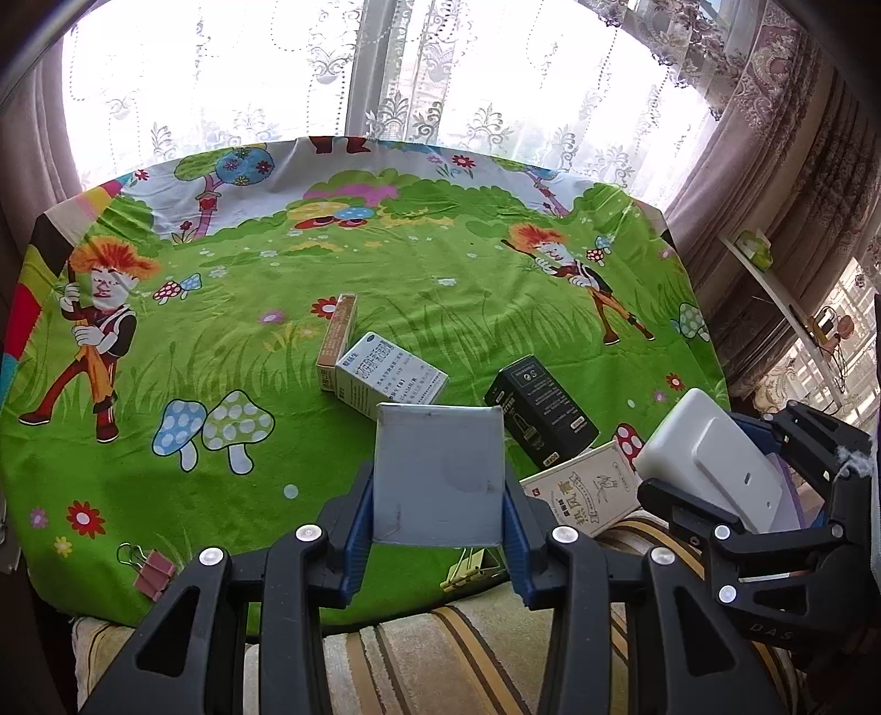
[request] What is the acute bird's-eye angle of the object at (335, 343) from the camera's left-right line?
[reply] 89 degrees
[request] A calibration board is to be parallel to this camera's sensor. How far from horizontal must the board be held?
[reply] 42 degrees
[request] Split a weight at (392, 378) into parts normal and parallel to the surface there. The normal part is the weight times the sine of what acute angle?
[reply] 88 degrees
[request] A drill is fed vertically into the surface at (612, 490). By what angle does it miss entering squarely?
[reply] 2 degrees
